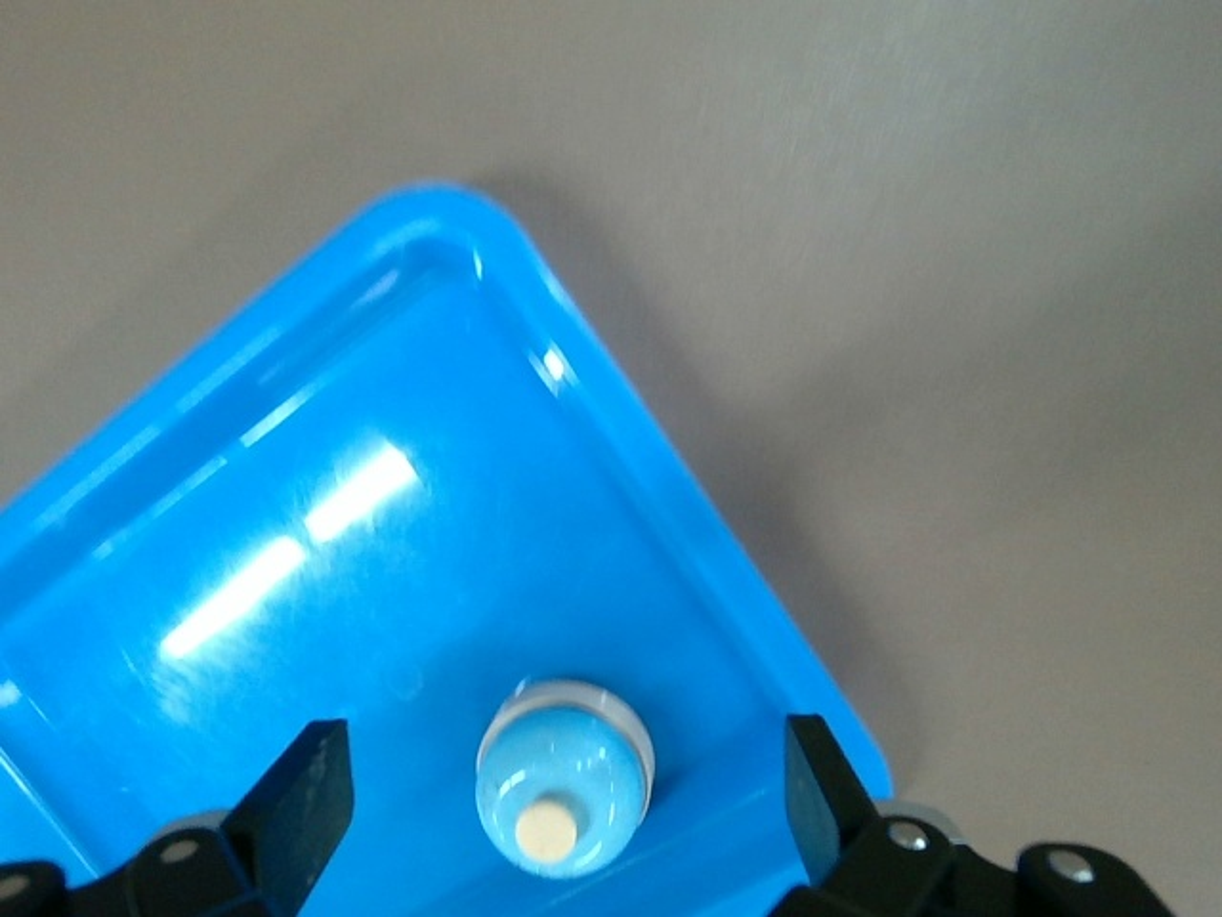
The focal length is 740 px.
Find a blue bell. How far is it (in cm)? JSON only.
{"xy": [564, 784], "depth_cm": 24.1}
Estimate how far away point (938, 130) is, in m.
0.228
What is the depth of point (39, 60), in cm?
25.8
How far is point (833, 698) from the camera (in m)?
0.233
